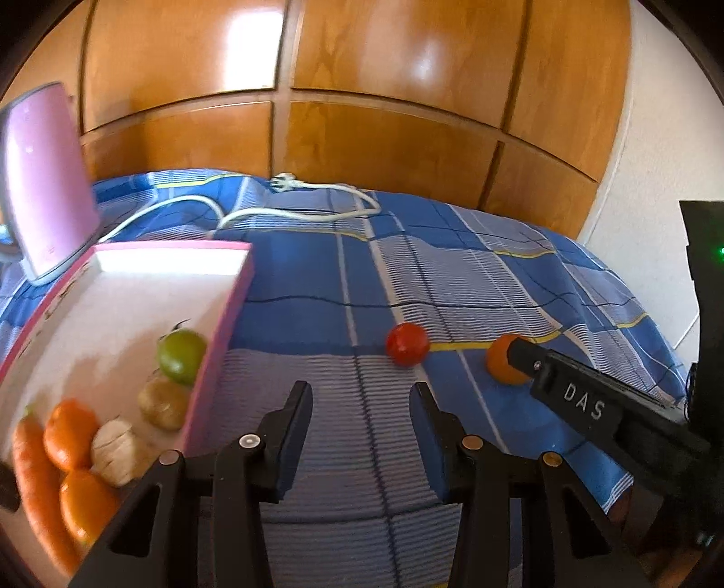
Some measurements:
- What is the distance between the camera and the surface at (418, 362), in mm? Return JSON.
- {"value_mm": 181}
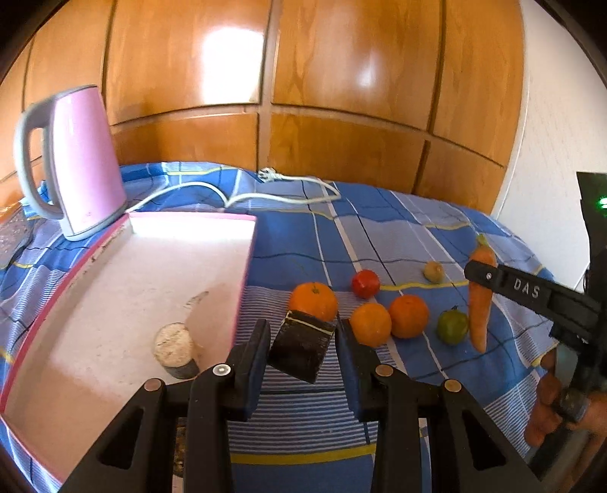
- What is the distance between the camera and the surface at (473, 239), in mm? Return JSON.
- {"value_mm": 357}
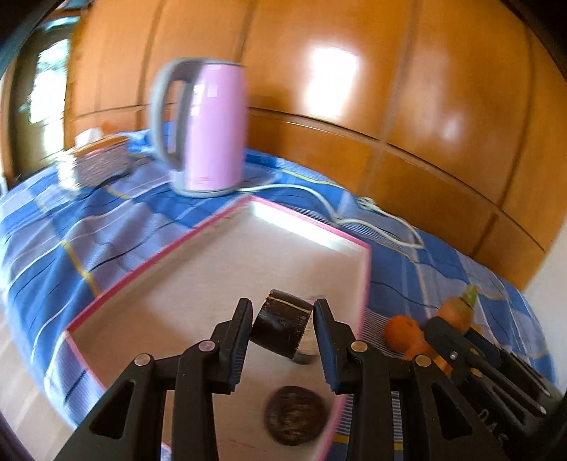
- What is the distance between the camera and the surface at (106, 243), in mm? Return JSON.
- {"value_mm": 206}
